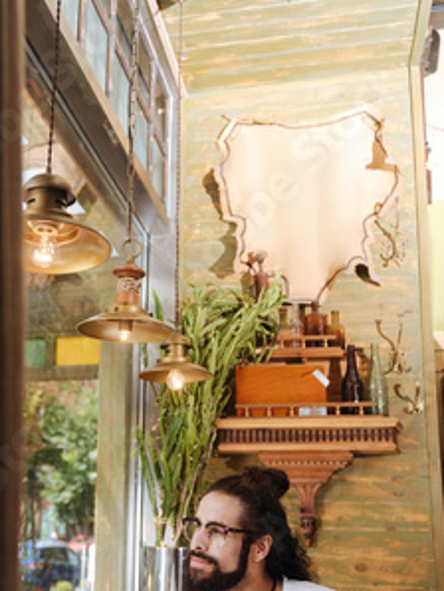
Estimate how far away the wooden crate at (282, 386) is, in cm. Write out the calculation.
Edge pixels: (235, 388), (327, 388)
True size: about 39.5 cm
Size in pixels = 327 - 235 = 92 px
Focal length: about 740 px
Distance from the camera = focal length * true size / size in pixels = 740 * 39.5 / 92 = 317.7 cm
